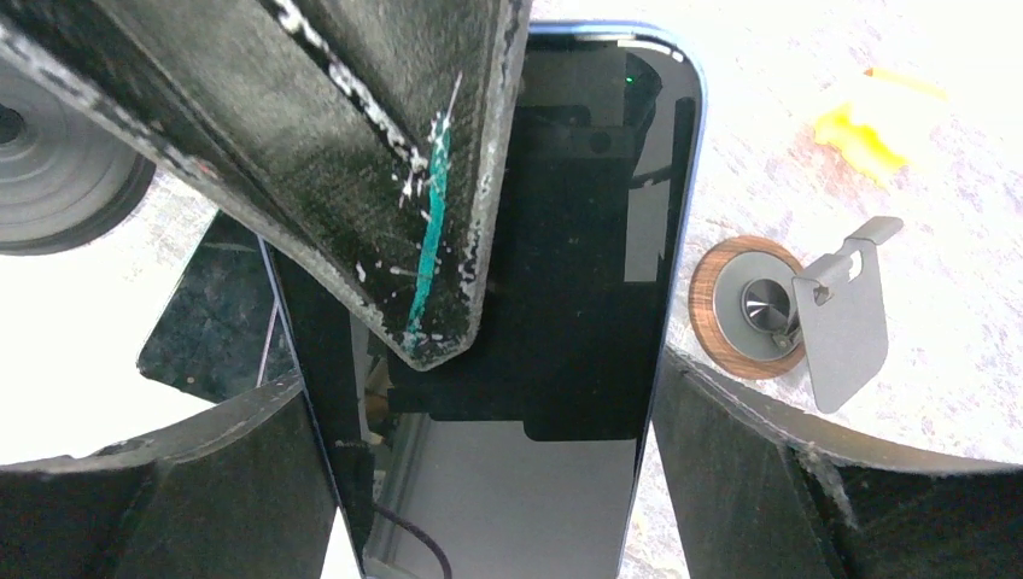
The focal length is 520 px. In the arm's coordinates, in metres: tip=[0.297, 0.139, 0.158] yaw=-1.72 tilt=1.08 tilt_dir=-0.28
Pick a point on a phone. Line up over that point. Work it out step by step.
Phone: pixel (509, 455)
Where the gripper would land: (503, 349)
Offset right in the picture: about -0.004 m
Offset up in the picture: about -0.025 m
Picture right, in the arm's axes = (cos(yaw), sin(yaw)) = (cos(-1.72), sin(-1.72)) = (-0.149, -0.989)
Picture up, in the arm's axes = (-sin(yaw), cos(yaw)) = (0.989, -0.149)
Move = offset right * picture right + offset up * picture up = -0.004 * (-0.149, -0.989) + (-0.025) * (0.989, -0.149) = (-0.024, 0.008) m
Target = tip + move = (0.297, 0.139) + (-0.024, 0.008) = (0.273, 0.147) m
Distance to move = sqrt((-0.024)^2 + 0.008^2) = 0.025 m
Lined up before the move (within 0.02 m)? 0.025 >= 0.02, so no
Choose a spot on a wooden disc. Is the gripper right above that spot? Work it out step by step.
Wooden disc: pixel (701, 298)
Where the gripper would land: (503, 349)
Offset right in the picture: about 0.162 m
Offset up in the picture: about 0.044 m
Picture right, in the arm's axes = (cos(yaw), sin(yaw)) = (cos(-1.72), sin(-1.72)) = (-0.149, -0.989)
Picture up, in the arm's axes = (-sin(yaw), cos(yaw)) = (0.989, -0.149)
Move = offset right * picture right + offset up * picture up = 0.162 * (-0.149, -0.989) + 0.044 * (0.989, -0.149) = (0.019, -0.167) m
Target = tip + move = (0.297, 0.139) + (0.019, -0.167) = (0.316, -0.028) m
Distance to move = sqrt(0.019^2 + (-0.167)^2) = 0.168 m
Lined up (within 0.02 m)? 0.168 >= 0.02, so no
